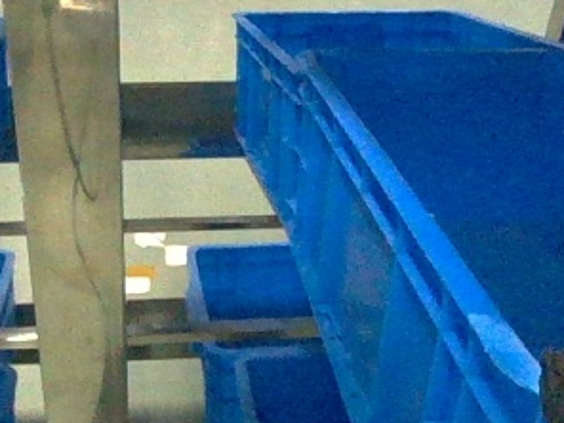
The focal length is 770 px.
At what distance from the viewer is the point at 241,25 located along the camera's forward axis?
962 mm

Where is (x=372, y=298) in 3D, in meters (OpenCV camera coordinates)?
(0.049, 0.048, 0.448)

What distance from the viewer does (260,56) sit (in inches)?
33.11

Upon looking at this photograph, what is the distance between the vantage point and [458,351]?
0.320 meters

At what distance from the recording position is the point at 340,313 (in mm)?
536

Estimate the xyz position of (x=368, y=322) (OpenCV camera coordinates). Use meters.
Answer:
(0.048, 0.064, 0.460)

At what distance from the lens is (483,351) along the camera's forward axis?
0.301 meters

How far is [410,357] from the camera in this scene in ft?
1.265

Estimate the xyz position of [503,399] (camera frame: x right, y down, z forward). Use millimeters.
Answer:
(77, 66, 291)

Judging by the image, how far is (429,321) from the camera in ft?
1.179

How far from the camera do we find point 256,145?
0.896m

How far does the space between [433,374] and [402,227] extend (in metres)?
0.075

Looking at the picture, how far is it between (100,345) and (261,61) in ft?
1.791

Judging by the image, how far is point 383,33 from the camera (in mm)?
1100
